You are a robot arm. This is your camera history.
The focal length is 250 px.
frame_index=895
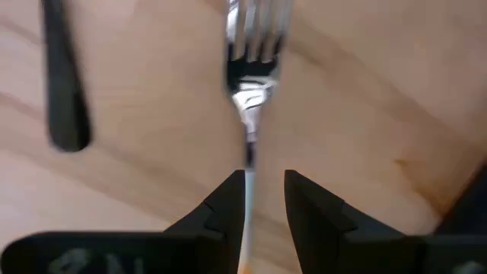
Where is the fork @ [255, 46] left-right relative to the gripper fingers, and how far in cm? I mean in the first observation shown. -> 0.5 cm left
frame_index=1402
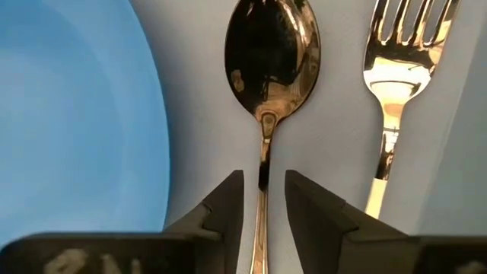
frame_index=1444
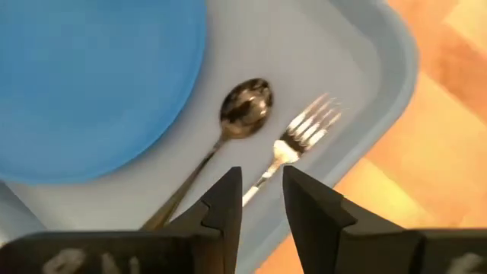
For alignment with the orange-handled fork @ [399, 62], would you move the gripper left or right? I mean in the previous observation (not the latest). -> right
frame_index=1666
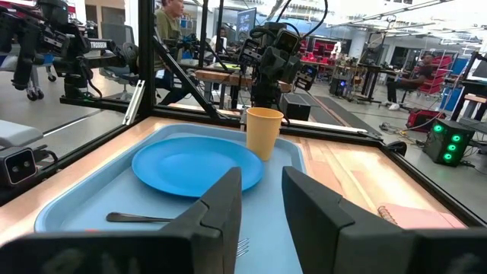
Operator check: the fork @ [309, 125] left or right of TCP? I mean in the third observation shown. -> right
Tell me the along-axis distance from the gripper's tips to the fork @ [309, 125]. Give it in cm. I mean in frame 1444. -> 10.8 cm
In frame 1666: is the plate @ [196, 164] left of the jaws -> yes
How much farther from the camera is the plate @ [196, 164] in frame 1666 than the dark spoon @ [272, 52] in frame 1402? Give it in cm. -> 40.0 cm
